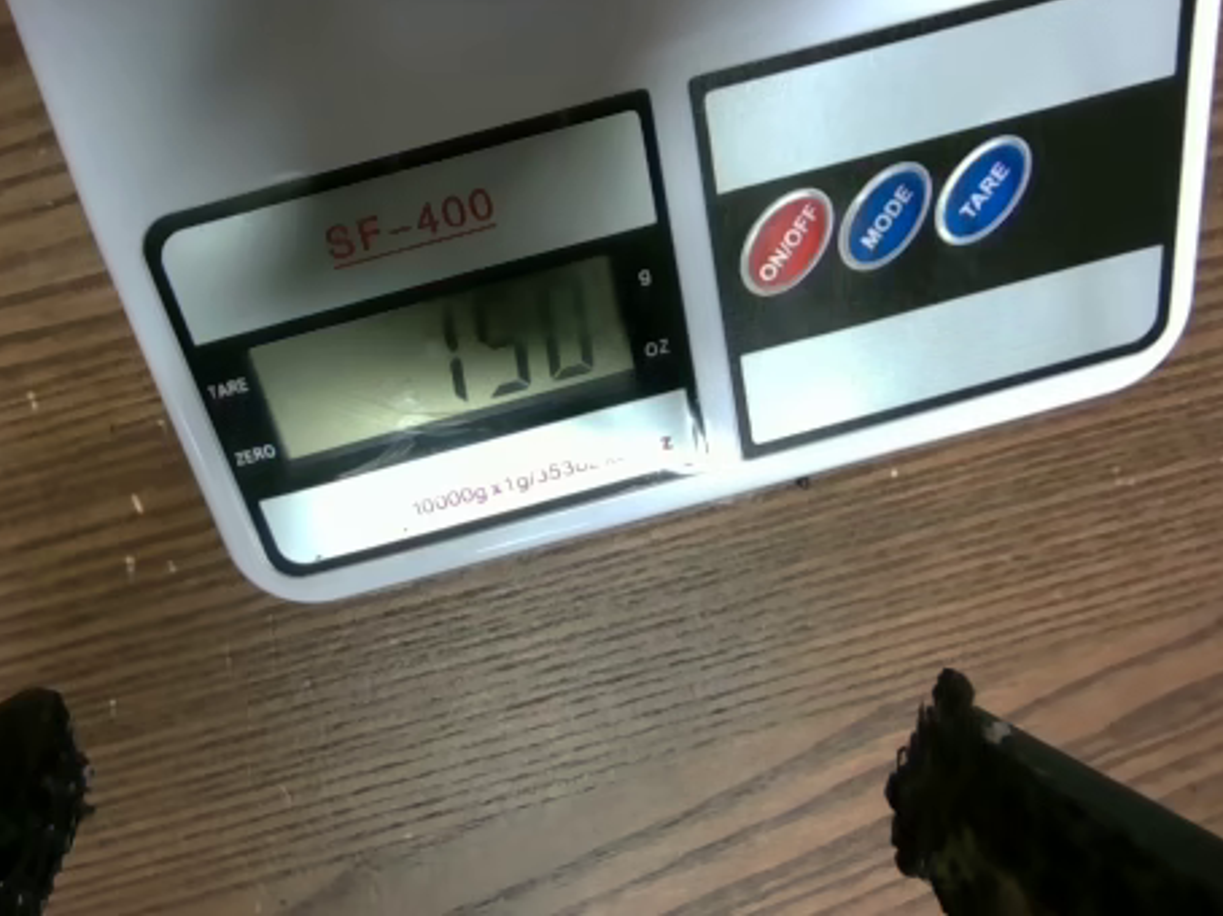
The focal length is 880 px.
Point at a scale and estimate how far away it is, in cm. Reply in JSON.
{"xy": [604, 233], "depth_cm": 11.8}
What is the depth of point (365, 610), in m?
0.152
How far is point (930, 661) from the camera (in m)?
0.165
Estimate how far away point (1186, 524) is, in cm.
16.1
